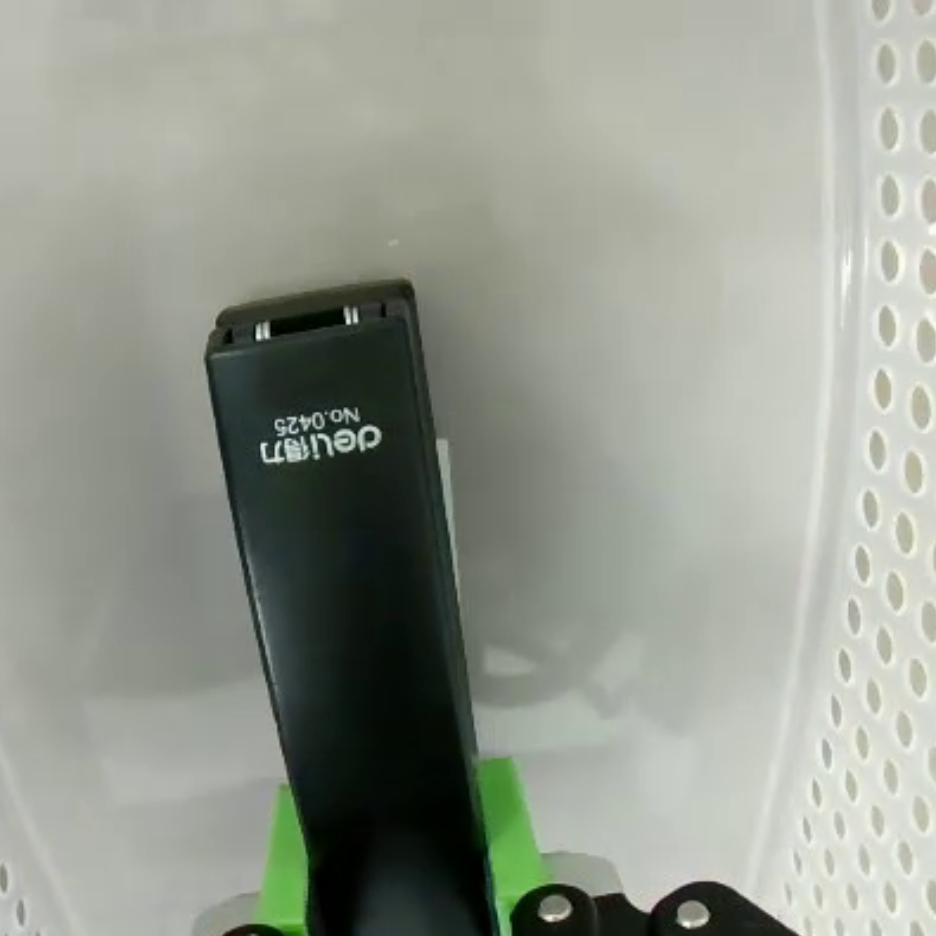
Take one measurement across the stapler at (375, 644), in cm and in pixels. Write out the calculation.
True span ≈ 2.7 cm
Opposite edges: (264, 663), (461, 630)
Span in the image = √((461 - 264)² + (663 - 630)²) = 200 px
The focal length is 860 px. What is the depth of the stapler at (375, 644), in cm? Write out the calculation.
Distance = focal length × true span / span in the image = 860 × 2.7 / 200 = 11.6 cm
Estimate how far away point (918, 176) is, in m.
0.11
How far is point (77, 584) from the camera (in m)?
0.16
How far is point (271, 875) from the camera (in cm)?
12.3
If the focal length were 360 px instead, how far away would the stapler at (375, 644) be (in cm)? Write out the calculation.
Distance = focal length × true span / span in the image = 360 × 2.7 / 200 = 4.9 cm
